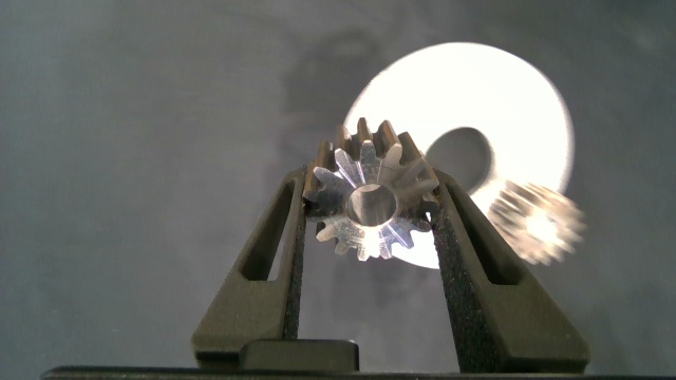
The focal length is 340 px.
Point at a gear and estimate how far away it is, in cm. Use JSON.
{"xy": [370, 198], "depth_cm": 11.1}
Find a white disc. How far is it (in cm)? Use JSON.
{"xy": [458, 84], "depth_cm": 19.9}
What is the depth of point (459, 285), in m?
0.09
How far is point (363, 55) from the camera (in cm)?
19.6
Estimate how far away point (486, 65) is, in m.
0.20
